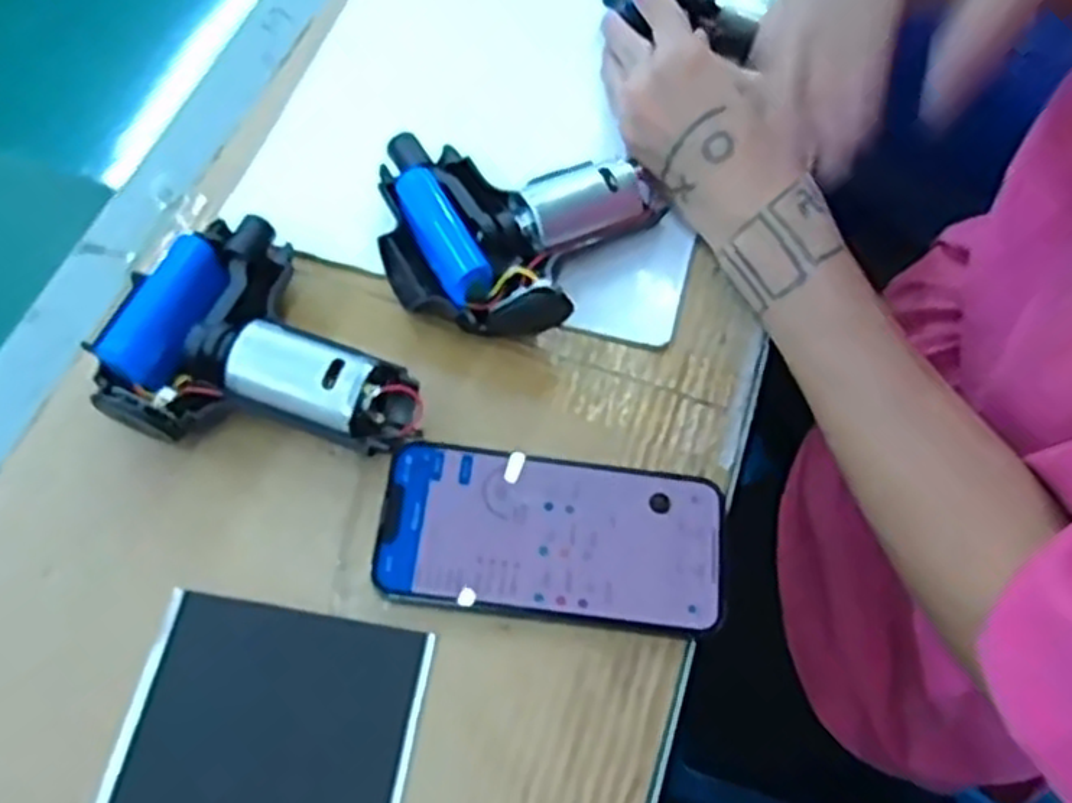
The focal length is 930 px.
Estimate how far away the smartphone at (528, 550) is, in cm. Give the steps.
Edges: (381, 517), (721, 559)
Physical size across the view ≈ 14.3 cm
Size in pixels = √((721 - 381)² + (559 - 517)²) = 343 px
Distance from the camera = focal length · physical size / size in pixels = 930 · 14.3 / 343 = 38.8 cm
